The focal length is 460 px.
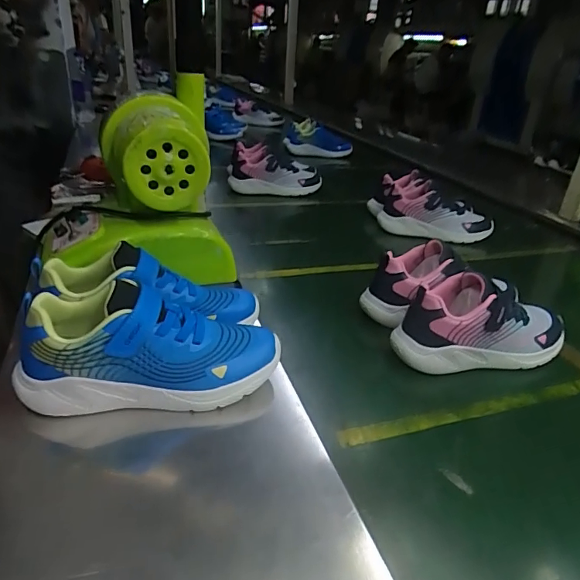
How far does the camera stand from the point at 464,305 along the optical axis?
0.537 metres

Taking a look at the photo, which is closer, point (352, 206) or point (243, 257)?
point (243, 257)

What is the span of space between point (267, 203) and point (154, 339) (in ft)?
2.330

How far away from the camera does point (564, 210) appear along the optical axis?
98.1 centimetres

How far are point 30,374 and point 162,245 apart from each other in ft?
0.736

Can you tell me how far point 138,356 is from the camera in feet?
1.247

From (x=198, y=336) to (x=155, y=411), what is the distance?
7.5 cm

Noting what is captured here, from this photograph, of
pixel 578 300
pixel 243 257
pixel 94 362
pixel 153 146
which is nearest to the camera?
pixel 94 362

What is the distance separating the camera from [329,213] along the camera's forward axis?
43.08 inches

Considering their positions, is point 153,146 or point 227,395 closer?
point 227,395

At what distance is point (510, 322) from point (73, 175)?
87.7cm

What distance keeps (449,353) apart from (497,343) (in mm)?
59

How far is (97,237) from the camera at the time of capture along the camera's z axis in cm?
53.8

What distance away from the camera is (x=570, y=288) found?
3.084 ft

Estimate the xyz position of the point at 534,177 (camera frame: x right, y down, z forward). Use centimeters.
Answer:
(96.2, -44.2, 180.2)

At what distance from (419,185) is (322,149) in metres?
0.664

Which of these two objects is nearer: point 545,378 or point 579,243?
point 545,378

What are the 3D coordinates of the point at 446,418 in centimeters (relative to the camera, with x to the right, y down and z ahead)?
(15.8, 13.0, 46.3)

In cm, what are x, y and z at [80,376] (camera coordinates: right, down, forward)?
(-17.3, 7.1, 37.9)

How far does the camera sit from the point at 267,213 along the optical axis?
1.057 m

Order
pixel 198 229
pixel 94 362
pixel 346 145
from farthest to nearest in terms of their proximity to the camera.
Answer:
pixel 346 145, pixel 198 229, pixel 94 362

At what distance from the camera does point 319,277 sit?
2.428 feet

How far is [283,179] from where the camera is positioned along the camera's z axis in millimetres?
1086
